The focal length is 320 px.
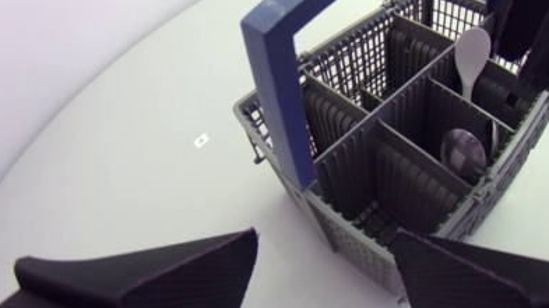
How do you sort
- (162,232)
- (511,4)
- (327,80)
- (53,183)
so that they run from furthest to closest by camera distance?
(53,183)
(162,232)
(327,80)
(511,4)

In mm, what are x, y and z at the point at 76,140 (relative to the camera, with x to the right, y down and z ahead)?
(-348, -25, 473)

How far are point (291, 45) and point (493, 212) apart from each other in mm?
237

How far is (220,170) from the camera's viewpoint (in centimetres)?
33.7

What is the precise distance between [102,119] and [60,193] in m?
0.140

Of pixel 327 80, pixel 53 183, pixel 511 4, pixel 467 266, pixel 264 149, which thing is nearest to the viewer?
pixel 467 266

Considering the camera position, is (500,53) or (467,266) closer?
(467,266)

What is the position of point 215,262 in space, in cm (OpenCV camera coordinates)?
(-1.7, 3.0, 8.3)

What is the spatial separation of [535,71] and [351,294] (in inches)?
8.25

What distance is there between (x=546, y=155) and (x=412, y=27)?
0.190m

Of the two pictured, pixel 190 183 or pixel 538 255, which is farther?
pixel 190 183

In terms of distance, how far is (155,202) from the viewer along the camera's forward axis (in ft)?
1.115

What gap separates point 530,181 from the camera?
0.222 meters

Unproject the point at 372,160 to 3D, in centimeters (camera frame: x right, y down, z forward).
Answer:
(6.4, 0.5, 20.0)

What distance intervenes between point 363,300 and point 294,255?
7.1 cm

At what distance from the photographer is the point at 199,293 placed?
0.237 ft

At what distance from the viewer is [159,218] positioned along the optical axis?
326mm

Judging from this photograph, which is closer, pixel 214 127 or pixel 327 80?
pixel 327 80

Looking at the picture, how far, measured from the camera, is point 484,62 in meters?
0.183

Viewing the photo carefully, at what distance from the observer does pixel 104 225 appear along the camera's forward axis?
0.347m

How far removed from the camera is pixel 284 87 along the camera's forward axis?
10.9 cm

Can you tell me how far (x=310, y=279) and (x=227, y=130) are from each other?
19.8cm

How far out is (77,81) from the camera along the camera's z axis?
56.6 cm
